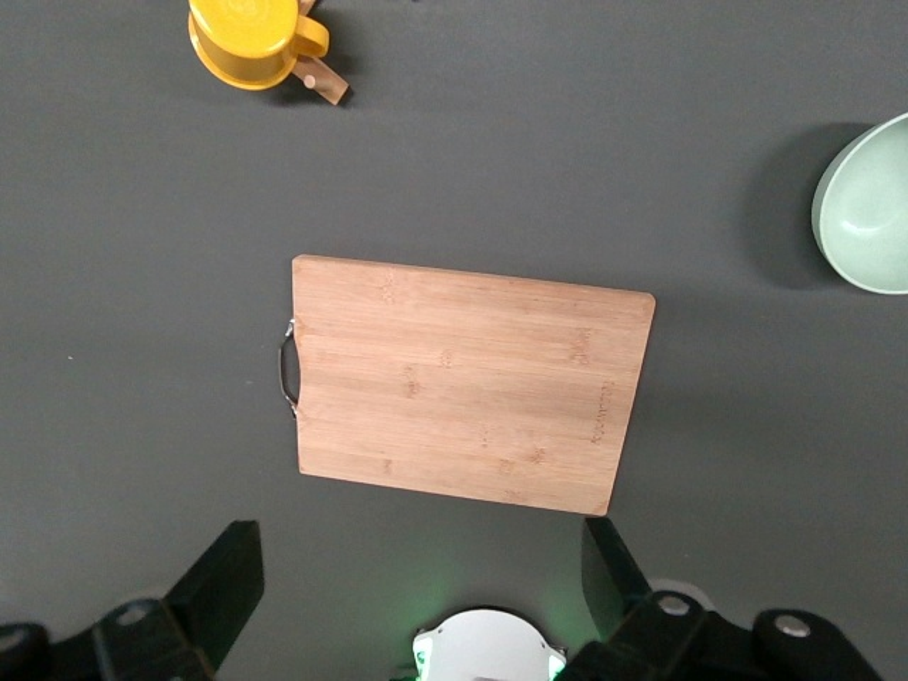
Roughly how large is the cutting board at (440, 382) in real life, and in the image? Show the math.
Actual span: about 32.6 cm
Opposite edges: (299, 365), (631, 405)
Span in the image = sqrt((631 - 299)^2 + (405 - 365)^2) = 334 px
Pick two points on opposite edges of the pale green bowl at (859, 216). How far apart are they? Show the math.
Actual span: about 11.4 cm
Opposite edges: (859, 136), (859, 287)
Span in the image = 287 - 136 = 151 px
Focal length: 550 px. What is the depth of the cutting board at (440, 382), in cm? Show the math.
Distance from the camera = focal length * actual span / span in the image = 550 * 32.6 / 334 = 53.7 cm
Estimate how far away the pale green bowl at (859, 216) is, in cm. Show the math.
Distance from the camera = focal length * actual span / span in the image = 550 * 11.4 / 151 = 41.5 cm
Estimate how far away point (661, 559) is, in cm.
59.6
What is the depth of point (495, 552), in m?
0.61
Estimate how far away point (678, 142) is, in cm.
44.5
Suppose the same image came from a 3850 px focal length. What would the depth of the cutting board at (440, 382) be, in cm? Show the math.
Distance from the camera = focal length * actual span / span in the image = 3850 * 32.6 / 334 = 375.8 cm
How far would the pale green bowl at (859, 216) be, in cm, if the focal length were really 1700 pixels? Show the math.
Distance from the camera = focal length * actual span / span in the image = 1700 * 11.4 / 151 = 128.3 cm
